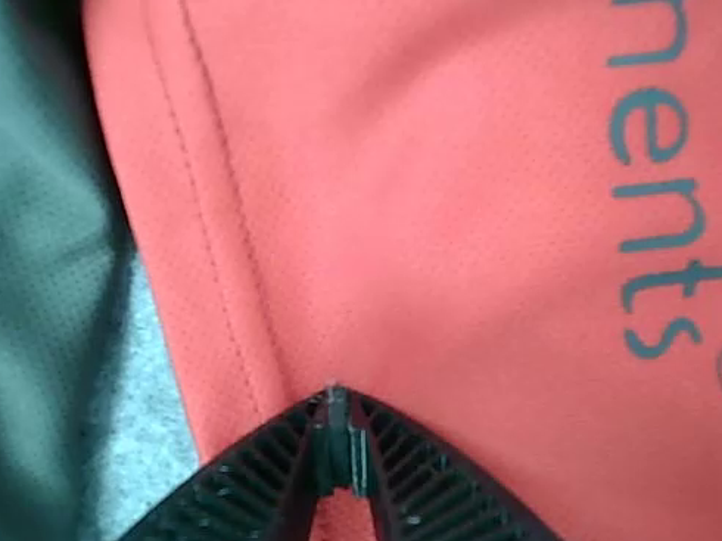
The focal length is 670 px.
- distance from pixel <625, 145> to pixel <509, 302>, in meters? No need to be exact. Digits only.
= 0.03
- distance from pixel <12, 472> to pixel <563, 33>, in meters? No need to be exact. Digits only.
= 0.12
- distance from pixel <342, 311> to pixel <625, 121>, in meters? No need to be exact. Digits only.
= 0.06
- what depth is pixel <342, 311> at
In meters, please. No need to be exact. Digits only.
= 0.12
- Find the depth of pixel <509, 302>. In meters, please. No need to be exact. Digits only.
= 0.11
- Find the depth of pixel <563, 33>. In meters, please. No need to be exact. Digits only.
= 0.11
